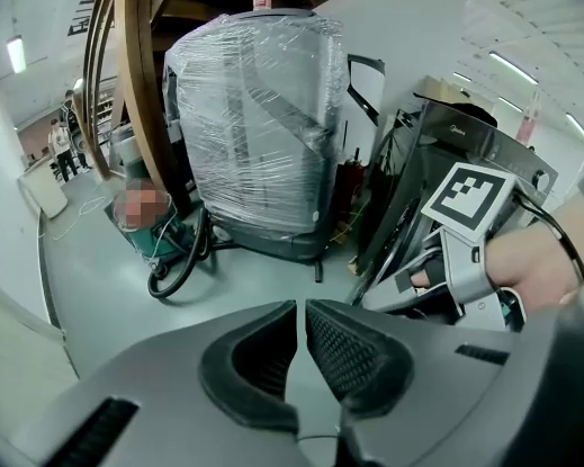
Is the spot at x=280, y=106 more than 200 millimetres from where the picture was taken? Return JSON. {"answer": true}
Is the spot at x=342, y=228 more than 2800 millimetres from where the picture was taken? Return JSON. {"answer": false}
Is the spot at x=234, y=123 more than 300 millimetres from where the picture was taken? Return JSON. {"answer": true}
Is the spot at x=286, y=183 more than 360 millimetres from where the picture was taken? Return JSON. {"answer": true}
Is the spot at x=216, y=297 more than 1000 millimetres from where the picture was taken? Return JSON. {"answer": false}
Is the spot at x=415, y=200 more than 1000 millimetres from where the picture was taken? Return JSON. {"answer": false}
